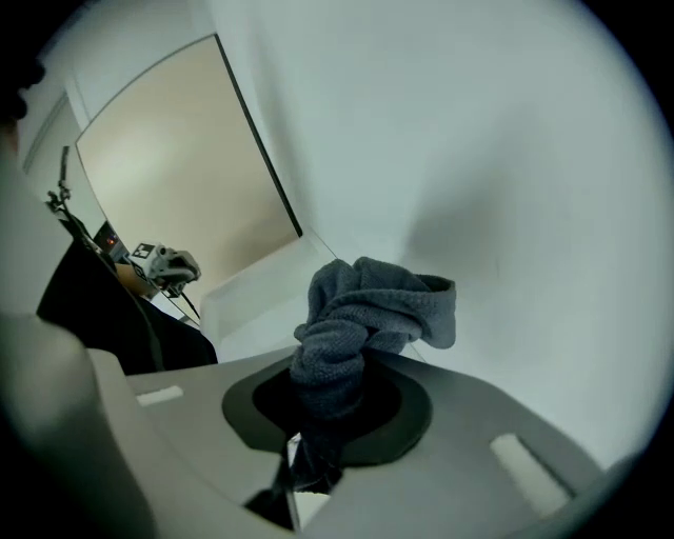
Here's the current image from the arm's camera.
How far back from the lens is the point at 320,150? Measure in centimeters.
24.0 centimeters
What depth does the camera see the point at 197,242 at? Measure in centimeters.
70.1 centimeters
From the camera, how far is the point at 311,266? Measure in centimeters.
51.6 centimeters
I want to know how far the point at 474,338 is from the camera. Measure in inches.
5.1 inches
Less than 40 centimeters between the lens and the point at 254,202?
Nope
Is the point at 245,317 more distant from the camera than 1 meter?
Nope
